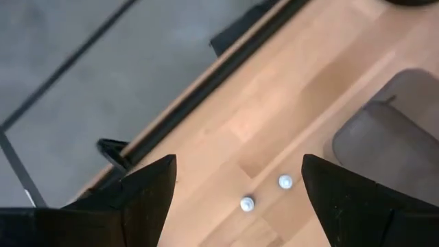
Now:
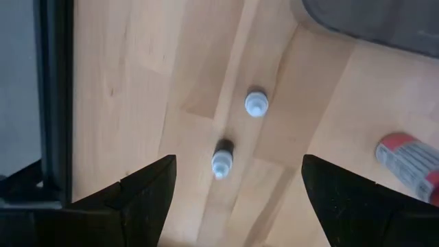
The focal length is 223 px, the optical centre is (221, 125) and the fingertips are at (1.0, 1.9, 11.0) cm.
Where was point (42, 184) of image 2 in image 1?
[122, 155]
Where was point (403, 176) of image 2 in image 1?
out of view
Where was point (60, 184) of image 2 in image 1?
[132, 161]
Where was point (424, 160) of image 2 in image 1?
out of view
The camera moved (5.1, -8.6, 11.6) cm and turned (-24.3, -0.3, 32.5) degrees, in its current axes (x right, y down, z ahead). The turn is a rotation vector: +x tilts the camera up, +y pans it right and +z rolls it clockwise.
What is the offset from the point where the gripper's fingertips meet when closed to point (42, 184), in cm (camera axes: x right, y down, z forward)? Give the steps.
In image 1: (122, 155)
Lens distortion: small
Corrected for the turn = (122, 155) rotated by (24.3, 0.3, -32.5) degrees = (130, 112)
Shift in x = 130 - 42 = 88 px
Pixels from centre = 130 - 221 = -91 px
Depth = (focal length * move right - pixels from centre * move ahead) / shift = (223 * 5.1 - (-91) * 11.6) / 88 = (1137.3 - (-1055.6)) / 88 = 2192.9 / 88 = 24.9 cm
Right of the camera: about -20.3 cm
Down from the camera: about 6.6 cm
From the fingertips = (right, down, depth) - fingertips = (-20.3, 6.6, 24.9) - (1.0, 1.9, 11.0) = (-21.3, 4.7, 13.9) cm
Would closing now pinch that exact spot? no
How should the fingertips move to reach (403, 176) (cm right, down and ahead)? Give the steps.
In image 1: out of view, so can't triangulate
Estimated depth: about 16.9 cm
Right of the camera: about 14.0 cm
Down from the camera: about 3.9 cm
From the fingertips = (right, down, depth) - fingertips = (14.0, 3.9, 16.9) - (1.0, 1.9, 11.0) = (13.0, 2.0, 5.9) cm
Would closing now pinch that exact spot? no
